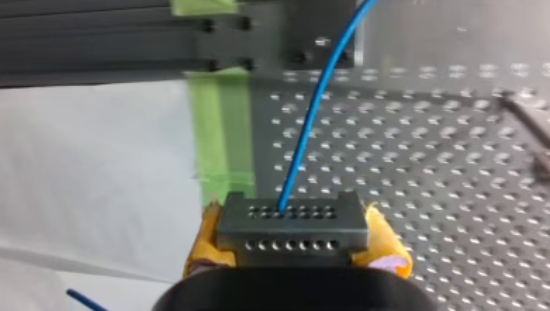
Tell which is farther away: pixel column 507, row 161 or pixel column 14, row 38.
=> Pixel column 14, row 38.
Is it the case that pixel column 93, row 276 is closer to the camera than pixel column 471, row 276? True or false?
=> False.
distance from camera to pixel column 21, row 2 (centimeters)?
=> 36 cm.
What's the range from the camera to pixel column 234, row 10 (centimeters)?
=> 32 cm.
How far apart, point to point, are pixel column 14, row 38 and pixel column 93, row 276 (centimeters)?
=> 24 cm.
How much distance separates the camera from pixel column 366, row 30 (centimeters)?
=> 30 cm.
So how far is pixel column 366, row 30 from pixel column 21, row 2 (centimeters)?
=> 29 cm.
